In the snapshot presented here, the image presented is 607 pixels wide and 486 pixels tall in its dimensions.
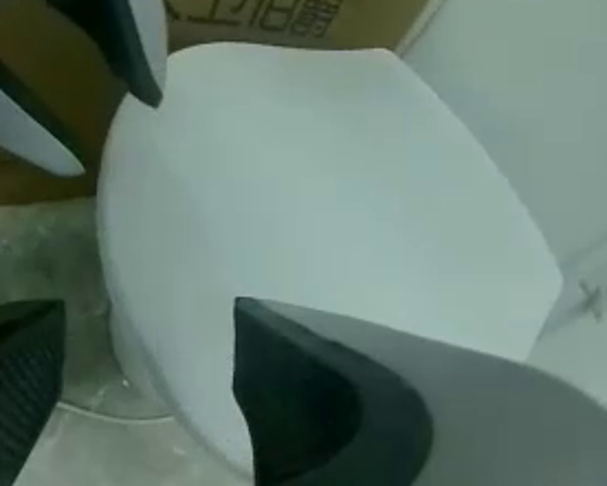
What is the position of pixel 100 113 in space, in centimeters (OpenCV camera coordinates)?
(-25.9, -16.4, 35.6)

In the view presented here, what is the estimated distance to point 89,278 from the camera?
0.484 meters

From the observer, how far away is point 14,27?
0.611 ft

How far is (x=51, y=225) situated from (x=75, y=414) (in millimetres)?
312

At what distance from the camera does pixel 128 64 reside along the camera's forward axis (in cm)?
11.2

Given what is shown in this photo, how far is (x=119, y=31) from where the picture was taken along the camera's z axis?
0.331ft

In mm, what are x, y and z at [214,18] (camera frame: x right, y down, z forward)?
(-90, -271, 339)

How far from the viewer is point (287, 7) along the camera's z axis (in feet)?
1.289

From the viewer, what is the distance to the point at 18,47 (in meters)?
0.206

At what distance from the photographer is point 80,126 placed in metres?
0.355

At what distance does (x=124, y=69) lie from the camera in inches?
4.48

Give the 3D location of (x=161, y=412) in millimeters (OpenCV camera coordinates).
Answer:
(-188, 267, 478)

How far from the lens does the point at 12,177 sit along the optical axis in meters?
0.369

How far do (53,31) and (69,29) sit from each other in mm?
17
